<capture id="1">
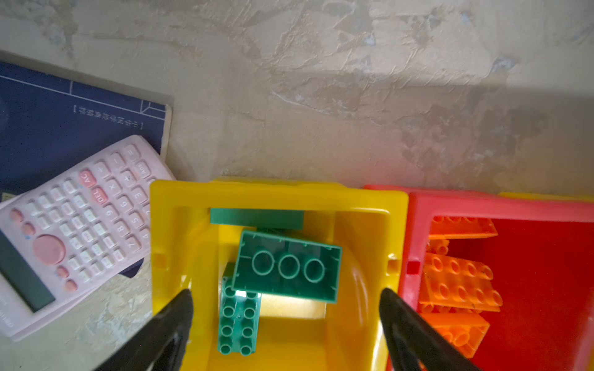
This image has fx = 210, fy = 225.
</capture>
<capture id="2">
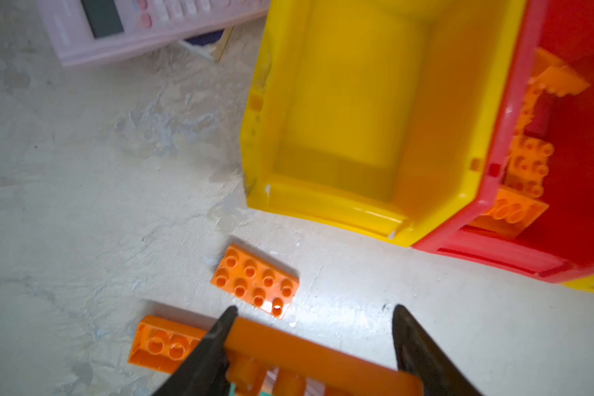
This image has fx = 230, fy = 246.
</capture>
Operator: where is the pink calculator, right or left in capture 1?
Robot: left
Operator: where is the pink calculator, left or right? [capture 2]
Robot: left
